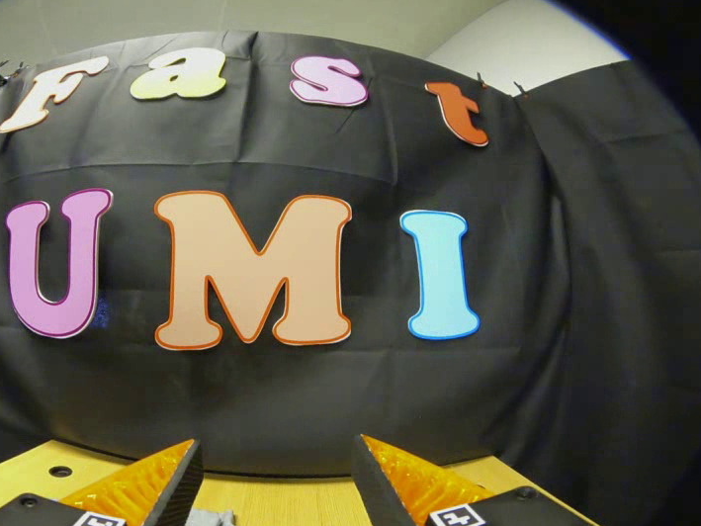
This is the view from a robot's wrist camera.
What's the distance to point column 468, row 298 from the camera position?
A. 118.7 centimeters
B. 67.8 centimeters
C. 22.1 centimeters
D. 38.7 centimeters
B
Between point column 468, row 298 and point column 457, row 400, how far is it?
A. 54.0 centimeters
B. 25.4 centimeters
B
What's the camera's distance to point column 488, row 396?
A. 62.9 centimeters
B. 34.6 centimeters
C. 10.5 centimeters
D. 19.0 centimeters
A
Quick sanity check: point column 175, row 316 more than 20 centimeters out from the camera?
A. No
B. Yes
B
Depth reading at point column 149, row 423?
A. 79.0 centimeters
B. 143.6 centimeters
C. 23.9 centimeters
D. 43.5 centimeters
D
